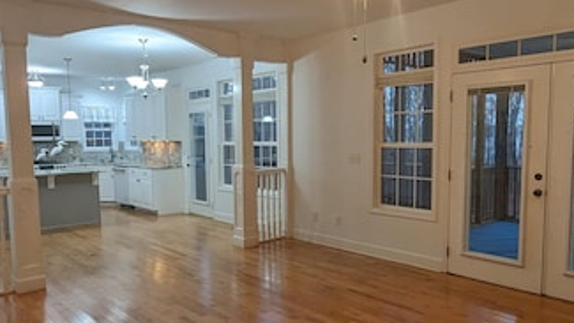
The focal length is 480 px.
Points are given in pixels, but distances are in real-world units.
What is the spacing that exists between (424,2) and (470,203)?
6.50 ft

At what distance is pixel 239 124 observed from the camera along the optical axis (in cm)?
592

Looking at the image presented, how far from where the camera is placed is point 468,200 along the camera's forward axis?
4.62 m

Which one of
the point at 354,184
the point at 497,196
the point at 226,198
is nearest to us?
the point at 497,196

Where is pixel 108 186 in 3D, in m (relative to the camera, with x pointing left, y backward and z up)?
(3.63, -9.79, -0.51)

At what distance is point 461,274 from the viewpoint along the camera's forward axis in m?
4.65

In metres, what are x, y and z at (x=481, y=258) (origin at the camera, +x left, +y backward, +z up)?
(-1.83, -4.50, -0.92)

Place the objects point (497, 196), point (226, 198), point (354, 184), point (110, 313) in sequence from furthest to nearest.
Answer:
point (226, 198)
point (354, 184)
point (497, 196)
point (110, 313)

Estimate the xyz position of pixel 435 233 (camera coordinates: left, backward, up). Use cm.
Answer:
(-151, -486, -74)

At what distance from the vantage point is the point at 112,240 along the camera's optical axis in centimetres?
638

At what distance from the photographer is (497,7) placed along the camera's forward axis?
4314 millimetres

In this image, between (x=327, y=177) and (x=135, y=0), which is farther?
(x=327, y=177)

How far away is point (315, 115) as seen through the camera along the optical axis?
20.0ft

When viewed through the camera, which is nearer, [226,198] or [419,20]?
[419,20]

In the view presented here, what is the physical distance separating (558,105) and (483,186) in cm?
99

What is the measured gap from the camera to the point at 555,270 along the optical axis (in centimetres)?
401

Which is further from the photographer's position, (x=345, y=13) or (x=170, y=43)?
(x=170, y=43)

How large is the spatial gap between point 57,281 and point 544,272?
4.45m

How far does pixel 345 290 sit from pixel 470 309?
106 centimetres

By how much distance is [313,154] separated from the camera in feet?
20.2

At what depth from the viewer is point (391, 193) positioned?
5376 mm

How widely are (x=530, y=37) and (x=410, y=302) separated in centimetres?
247

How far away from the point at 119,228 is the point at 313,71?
3771 mm
